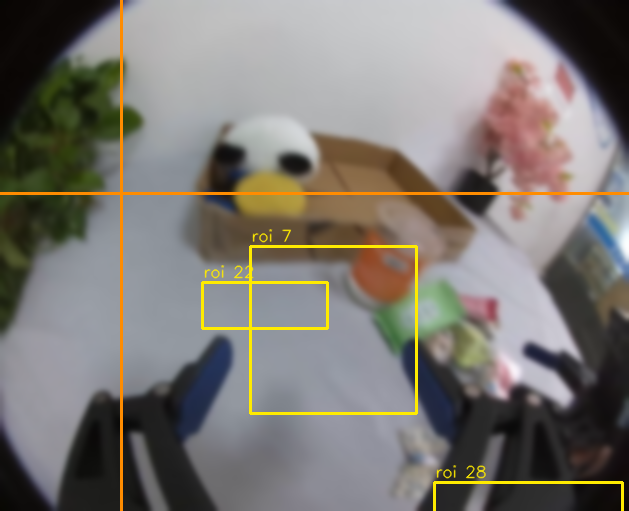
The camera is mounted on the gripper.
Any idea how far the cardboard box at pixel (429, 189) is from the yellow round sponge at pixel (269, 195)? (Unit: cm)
36 cm
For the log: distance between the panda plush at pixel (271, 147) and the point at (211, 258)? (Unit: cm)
18 cm
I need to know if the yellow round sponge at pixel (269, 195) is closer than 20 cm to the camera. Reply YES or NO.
NO
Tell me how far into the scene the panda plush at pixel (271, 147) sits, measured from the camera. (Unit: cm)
31 cm
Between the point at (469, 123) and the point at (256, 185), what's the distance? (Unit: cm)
64 cm
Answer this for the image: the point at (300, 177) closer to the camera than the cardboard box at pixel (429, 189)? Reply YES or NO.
YES
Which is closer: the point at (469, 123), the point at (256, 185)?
the point at (256, 185)
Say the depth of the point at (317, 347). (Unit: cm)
23 cm
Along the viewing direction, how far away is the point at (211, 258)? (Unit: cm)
27 cm
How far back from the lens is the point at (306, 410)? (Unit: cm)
19 cm
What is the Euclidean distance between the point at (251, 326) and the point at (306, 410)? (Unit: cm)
10 cm
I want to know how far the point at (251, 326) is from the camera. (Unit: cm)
23 cm
